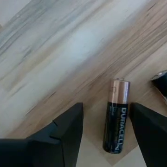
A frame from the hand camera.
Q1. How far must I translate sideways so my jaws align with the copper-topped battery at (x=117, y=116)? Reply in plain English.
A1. 0.6 cm right to line up with the copper-topped battery at (x=117, y=116).

